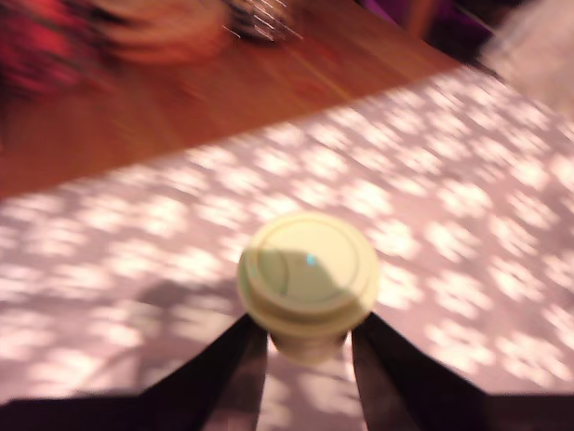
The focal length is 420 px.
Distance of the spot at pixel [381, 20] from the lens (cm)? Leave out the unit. 61.7
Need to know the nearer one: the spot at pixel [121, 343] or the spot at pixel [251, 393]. spot at pixel [251, 393]
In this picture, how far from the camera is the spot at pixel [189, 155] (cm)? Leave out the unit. 37.1
